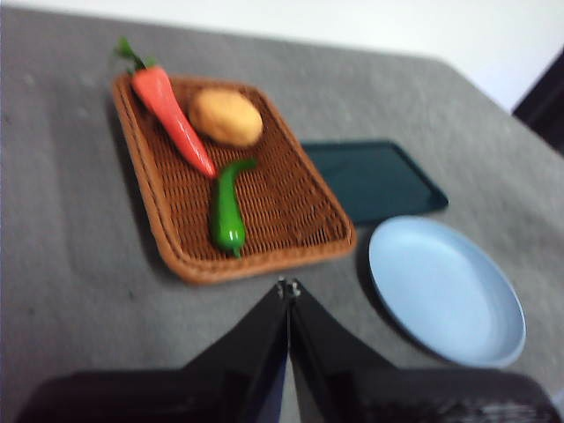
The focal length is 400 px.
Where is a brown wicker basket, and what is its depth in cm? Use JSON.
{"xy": [159, 212], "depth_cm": 33.8}
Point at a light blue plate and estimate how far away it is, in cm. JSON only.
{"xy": [441, 285], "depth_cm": 48.7}
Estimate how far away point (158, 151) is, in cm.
45.7
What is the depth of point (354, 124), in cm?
68.6
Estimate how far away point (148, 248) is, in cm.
38.0
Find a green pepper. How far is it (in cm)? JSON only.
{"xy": [226, 209], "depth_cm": 39.6}
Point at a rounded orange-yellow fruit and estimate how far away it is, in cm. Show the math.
Location: (226, 117)
Endpoints: (189, 104), (263, 128)
Apparent size = √((263 - 189)² + (128 - 104)²) = 78 px
Actual size ≈ 9.1 cm
Depth = focal length · actual size / apparent size = 400 · 9.1 / 78 = 46.7 cm
